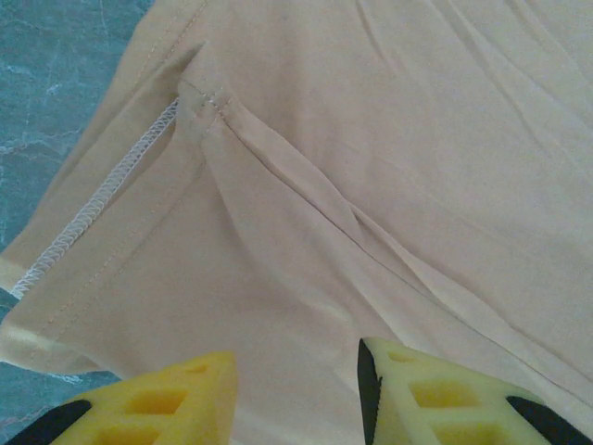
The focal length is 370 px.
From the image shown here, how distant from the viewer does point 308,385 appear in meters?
0.177

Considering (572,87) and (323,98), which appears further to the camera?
(572,87)

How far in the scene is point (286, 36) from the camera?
164 millimetres

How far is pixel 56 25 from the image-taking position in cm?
14.6

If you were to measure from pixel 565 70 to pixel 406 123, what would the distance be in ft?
0.322

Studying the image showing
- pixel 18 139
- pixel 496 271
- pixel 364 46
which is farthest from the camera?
pixel 496 271

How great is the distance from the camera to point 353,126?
0.173 metres

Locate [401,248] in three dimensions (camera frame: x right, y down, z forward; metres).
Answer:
(0.055, 0.013, 0.182)

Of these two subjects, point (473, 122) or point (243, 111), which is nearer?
point (243, 111)

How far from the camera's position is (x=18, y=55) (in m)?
0.144

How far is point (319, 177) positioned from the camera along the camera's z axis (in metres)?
0.172

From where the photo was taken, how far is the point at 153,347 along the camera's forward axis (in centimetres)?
16.2

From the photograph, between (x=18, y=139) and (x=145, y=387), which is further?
(x=18, y=139)

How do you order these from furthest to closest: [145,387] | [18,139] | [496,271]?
1. [496,271]
2. [18,139]
3. [145,387]

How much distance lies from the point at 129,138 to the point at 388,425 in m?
0.144

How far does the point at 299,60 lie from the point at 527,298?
17.4 centimetres

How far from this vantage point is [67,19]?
0.480 ft

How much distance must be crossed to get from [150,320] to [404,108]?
0.155 m

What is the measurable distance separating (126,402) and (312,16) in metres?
0.167

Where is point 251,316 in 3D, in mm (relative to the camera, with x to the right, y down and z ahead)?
(-19, 43, 169)

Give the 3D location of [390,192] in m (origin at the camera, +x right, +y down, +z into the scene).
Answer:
(0.048, -0.015, 0.179)

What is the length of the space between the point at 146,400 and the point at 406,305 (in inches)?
5.73

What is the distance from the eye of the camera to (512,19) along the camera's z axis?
186 mm
